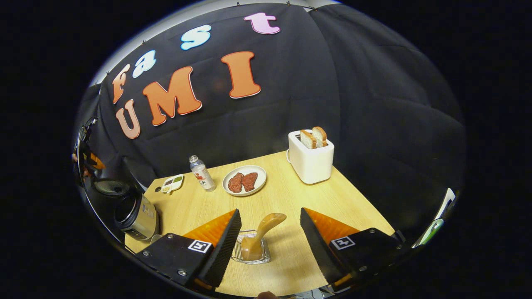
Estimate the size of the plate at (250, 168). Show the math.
Physical span ≈ 19.9 cm
Edges: (223, 187), (266, 173)
Span in the image = √((266 - 223)² + (187 - 173)²) = 45 px
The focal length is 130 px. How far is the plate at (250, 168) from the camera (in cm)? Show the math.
Distance = focal length × physical span / span in the image = 130 × 19.9 / 45 = 57.5 cm
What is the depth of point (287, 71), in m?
0.566
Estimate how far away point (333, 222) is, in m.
0.096
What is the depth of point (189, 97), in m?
0.554
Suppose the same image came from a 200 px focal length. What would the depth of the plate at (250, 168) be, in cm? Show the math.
Distance = focal length × physical span / span in the image = 200 × 19.9 / 45 = 88.4 cm
